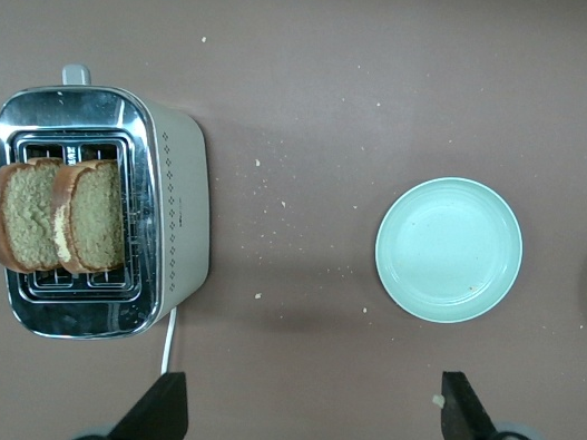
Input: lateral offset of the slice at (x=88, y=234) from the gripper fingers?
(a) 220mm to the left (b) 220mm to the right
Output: (a)
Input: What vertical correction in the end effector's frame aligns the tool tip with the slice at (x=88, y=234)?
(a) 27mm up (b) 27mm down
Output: (a)
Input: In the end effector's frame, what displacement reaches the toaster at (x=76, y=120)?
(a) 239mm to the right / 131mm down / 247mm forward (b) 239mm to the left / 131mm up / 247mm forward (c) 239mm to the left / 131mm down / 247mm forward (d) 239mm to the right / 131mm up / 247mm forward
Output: (b)
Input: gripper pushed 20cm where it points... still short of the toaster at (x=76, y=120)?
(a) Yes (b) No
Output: (a)
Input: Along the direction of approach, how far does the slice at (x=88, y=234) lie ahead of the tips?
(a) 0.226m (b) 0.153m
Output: (a)
